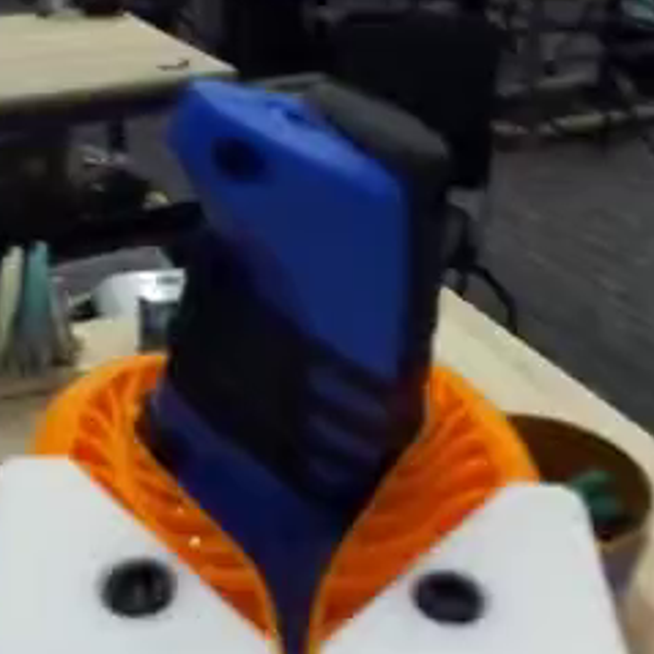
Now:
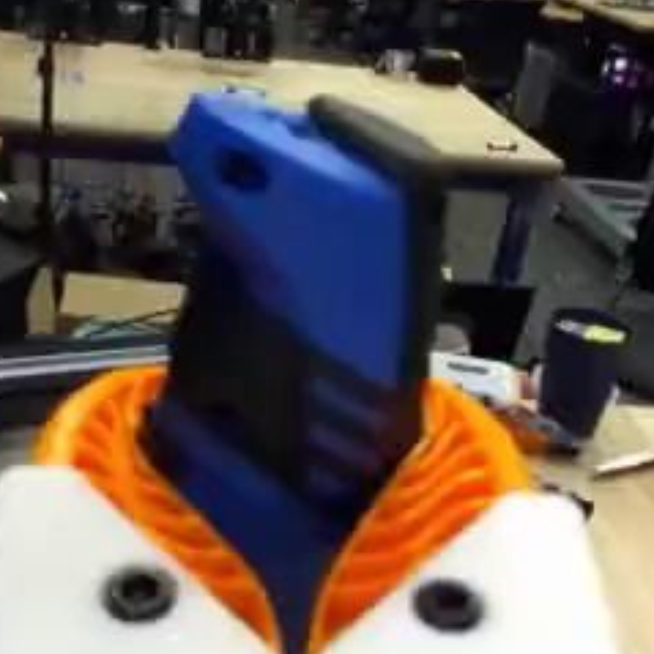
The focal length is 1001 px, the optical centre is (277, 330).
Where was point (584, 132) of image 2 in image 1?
[254, 35]
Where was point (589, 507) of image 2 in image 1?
hidden
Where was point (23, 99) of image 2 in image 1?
out of view
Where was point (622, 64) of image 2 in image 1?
out of view
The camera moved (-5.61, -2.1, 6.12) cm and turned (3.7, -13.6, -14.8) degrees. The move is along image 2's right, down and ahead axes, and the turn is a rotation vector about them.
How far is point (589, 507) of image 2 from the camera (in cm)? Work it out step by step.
Match in image 1: hidden, so can't triangulate
Depth by eye ≈ 83.1 cm
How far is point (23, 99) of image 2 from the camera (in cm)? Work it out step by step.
Match in image 1: out of view, so can't triangulate
Depth by eye ≈ 237.8 cm
